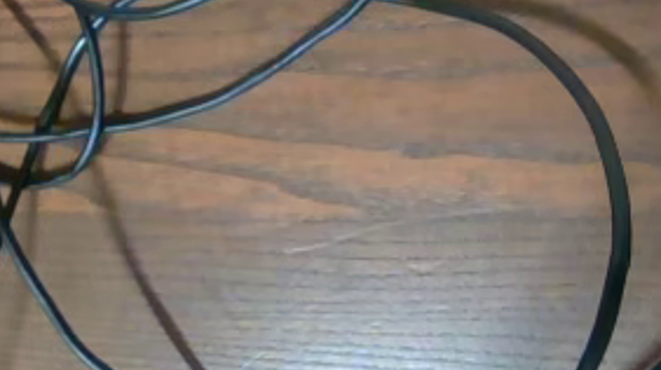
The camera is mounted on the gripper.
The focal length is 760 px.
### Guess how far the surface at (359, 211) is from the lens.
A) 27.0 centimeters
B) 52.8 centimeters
A

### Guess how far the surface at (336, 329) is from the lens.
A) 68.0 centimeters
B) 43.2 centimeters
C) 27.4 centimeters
C

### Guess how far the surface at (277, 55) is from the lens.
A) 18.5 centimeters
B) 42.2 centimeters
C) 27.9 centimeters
C

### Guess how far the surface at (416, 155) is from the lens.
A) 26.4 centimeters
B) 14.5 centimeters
A

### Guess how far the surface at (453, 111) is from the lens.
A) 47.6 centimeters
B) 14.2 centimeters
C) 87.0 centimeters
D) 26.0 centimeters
D

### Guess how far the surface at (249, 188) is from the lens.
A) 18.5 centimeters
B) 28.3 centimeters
B

